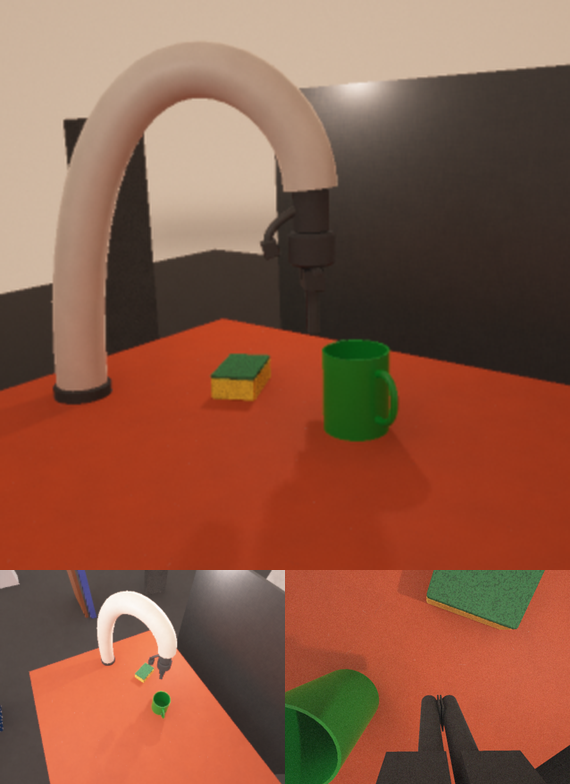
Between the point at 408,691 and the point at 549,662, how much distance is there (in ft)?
0.679

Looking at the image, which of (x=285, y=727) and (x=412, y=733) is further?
(x=412, y=733)

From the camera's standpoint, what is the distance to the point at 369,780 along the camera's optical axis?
28.2cm

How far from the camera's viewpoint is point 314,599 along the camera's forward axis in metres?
0.200

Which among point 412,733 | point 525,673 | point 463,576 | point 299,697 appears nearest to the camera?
point 299,697

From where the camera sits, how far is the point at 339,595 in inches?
7.84

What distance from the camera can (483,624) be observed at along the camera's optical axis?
0.211 meters

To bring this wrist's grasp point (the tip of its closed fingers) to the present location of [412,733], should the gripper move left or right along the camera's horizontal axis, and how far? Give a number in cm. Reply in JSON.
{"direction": "left", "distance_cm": 3.4}

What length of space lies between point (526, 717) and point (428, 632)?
0.667 feet

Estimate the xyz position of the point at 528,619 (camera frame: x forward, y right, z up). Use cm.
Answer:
(20.9, 13.4, 7.7)

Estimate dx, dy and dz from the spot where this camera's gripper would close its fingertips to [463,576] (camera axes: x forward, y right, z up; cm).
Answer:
(3.0, 2.7, 12.5)

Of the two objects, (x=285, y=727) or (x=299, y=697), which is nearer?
(x=299, y=697)

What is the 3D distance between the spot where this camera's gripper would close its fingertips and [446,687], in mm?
107

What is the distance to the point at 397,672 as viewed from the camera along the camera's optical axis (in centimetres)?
22.8

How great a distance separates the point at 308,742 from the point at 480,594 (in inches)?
10.27

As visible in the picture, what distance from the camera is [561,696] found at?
0.240 meters

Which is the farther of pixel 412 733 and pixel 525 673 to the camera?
pixel 412 733

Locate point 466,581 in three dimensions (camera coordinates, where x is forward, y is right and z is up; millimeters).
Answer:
(161, 40, 98)

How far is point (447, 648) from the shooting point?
0.717 feet

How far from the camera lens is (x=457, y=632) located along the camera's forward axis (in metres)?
0.213

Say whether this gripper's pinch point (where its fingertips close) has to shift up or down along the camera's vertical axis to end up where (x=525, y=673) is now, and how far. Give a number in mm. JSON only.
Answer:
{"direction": "up", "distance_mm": 29}

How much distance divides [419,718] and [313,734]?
0.142 meters

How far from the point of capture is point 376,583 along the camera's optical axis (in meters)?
0.196

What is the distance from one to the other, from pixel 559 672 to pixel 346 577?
31.8 centimetres

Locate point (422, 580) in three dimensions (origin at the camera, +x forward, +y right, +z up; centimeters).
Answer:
(19.6, -0.7, 11.9)

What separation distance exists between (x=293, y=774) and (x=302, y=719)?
66mm

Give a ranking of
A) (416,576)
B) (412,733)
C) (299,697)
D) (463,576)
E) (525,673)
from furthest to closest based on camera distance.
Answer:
(412,733) > (525,673) > (416,576) > (463,576) > (299,697)
